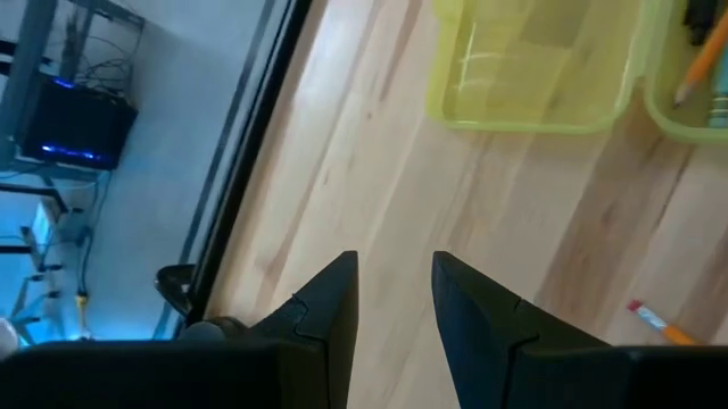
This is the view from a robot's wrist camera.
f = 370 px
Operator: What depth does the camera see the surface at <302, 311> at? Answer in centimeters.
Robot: 6.9 centimeters
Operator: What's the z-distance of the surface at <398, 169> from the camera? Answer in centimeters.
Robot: 31.6 centimeters
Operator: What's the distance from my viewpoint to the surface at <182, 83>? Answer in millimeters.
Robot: 2087 millimeters
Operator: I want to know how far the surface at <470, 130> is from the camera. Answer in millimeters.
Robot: 285 millimeters
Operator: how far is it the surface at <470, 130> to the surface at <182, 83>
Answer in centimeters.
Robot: 222.5 centimeters
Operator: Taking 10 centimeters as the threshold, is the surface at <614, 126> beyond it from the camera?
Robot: yes
